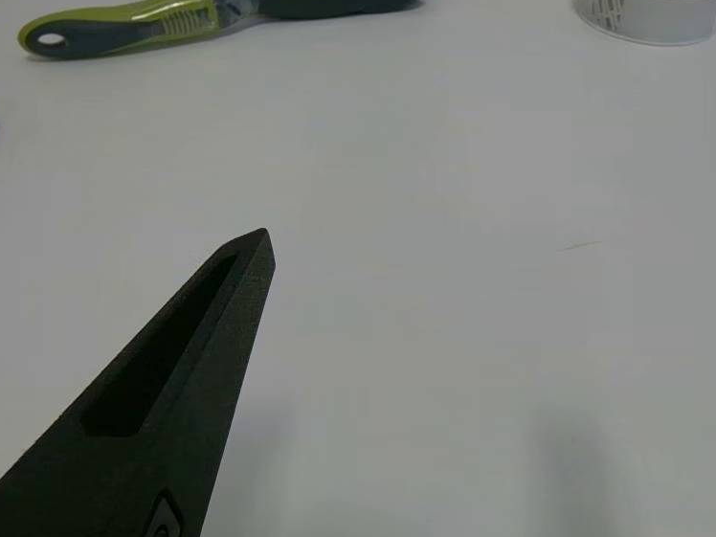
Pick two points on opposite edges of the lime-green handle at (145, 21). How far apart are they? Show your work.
Actual span ≈ 11.2 cm
Endpoints: (20, 43), (215, 10)
Span in the image = √((215 - 20)² + (43 - 10)²) = 198 px
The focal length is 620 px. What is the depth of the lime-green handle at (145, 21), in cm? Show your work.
Distance = focal length × actual span / span in the image = 620 × 11.2 / 198 = 35.1 cm
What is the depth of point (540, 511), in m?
0.182
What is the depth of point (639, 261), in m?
0.266
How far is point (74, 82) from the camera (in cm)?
35.2
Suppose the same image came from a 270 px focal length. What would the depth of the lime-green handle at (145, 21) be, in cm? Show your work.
Distance = focal length × actual span / span in the image = 270 × 11.2 / 198 = 15.3 cm
